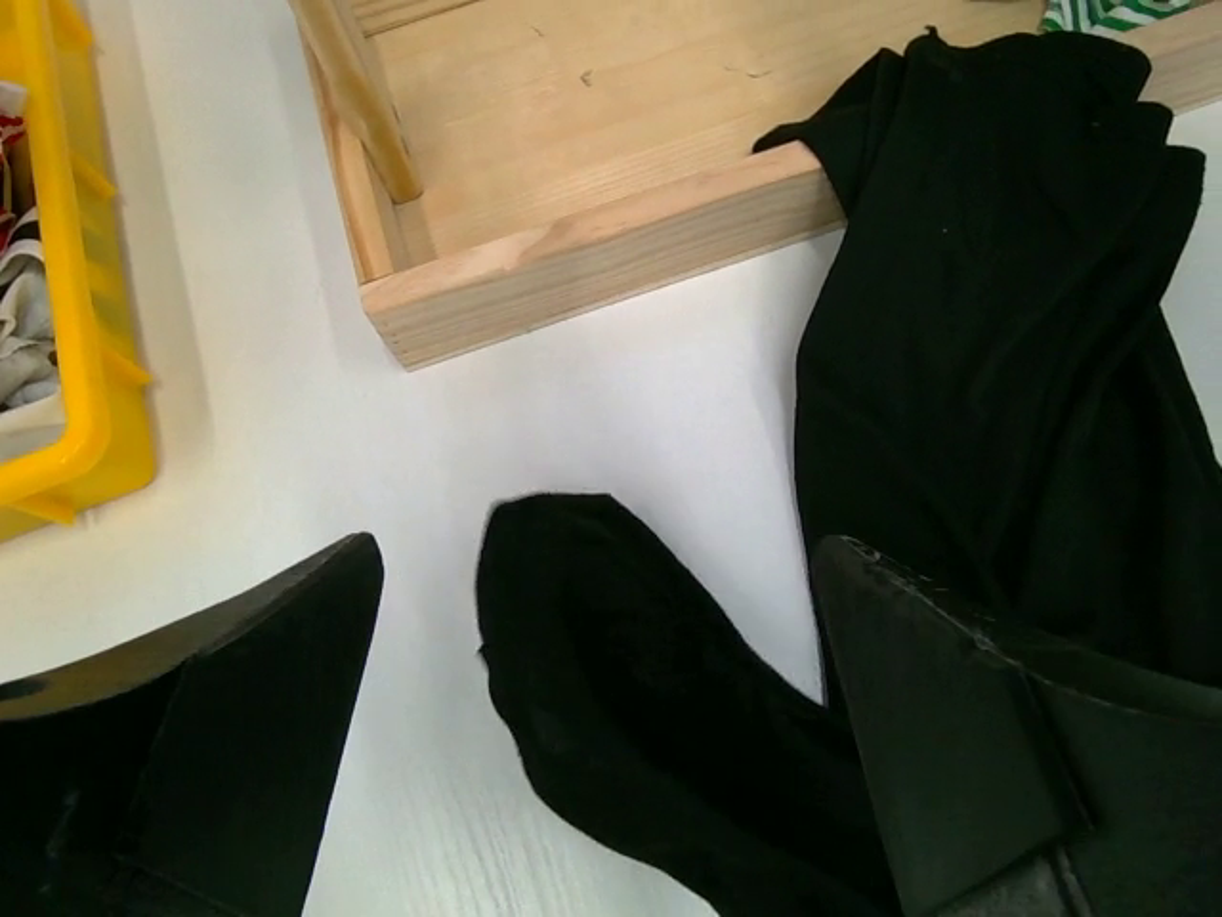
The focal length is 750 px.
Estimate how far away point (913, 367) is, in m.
0.31
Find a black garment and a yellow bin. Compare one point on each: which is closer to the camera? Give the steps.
Black garment: at (659, 736), depth ≈ 28.0 cm
Yellow bin: at (104, 459), depth ≈ 31.8 cm
Depths: 28.0 < 31.8
Answer: black garment
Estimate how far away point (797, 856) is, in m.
0.25
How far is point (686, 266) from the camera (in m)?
0.35
